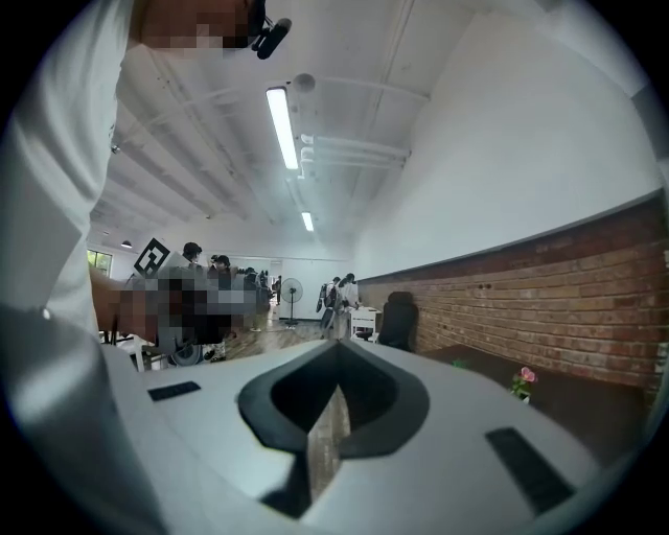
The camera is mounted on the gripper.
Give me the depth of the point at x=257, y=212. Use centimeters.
It's about 430 cm away.
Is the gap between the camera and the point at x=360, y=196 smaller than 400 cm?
yes
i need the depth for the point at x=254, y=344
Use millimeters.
Around 2595 mm.
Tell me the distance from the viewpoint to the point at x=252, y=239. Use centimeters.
472 cm or so.
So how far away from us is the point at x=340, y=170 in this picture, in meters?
Its depth is about 2.46 m.
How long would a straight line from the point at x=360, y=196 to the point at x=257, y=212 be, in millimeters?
Roughly 3106 mm in a straight line.
